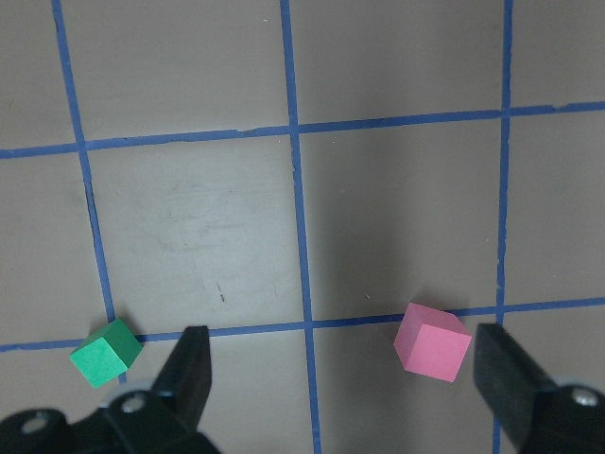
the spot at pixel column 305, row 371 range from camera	22.0 inches
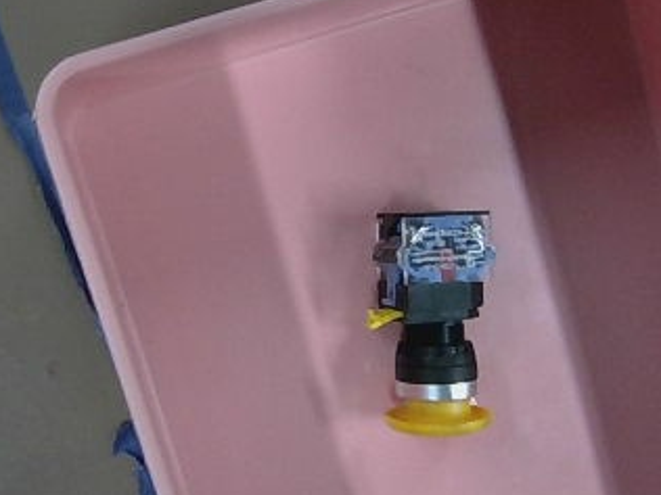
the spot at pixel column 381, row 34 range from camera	13.8 inches
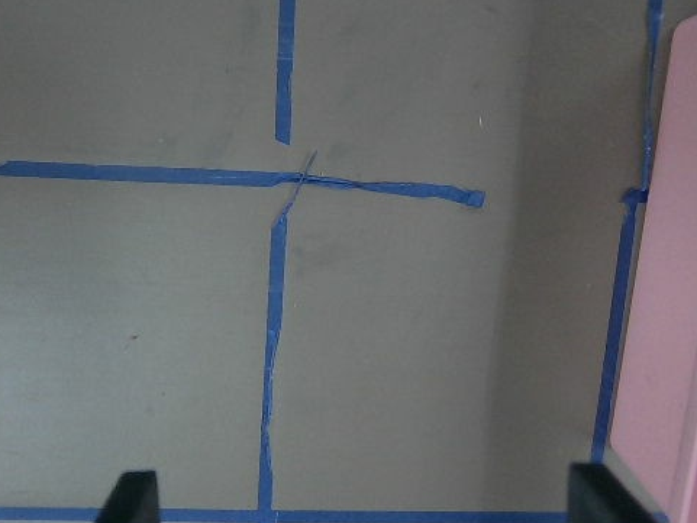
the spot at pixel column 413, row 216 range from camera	17.5 inches
